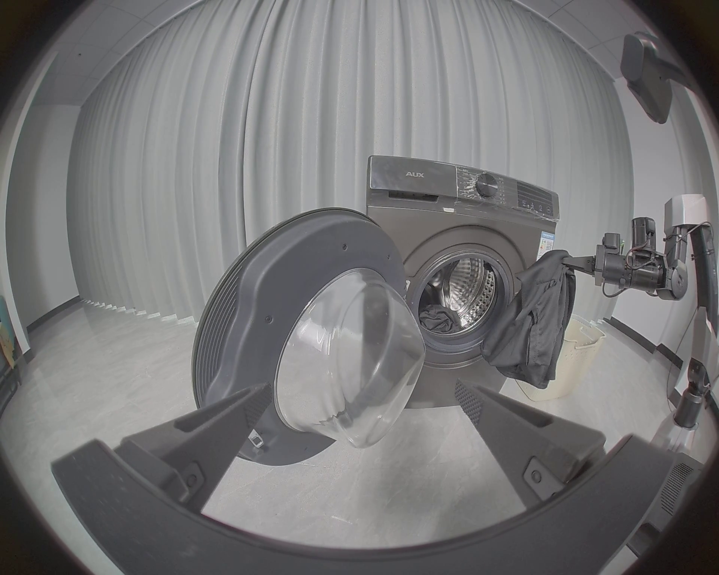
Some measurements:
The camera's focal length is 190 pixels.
Depth estimate for the surface at column 417, row 221, please.

453mm.

I want to know how far the surface at column 421, row 399 is from the camera.

654mm.

Say how far the surface at column 395, row 209 is from the surface at column 417, row 221.

61mm.

I'd like the distance from the camera to the surface at column 395, row 209.

445mm.

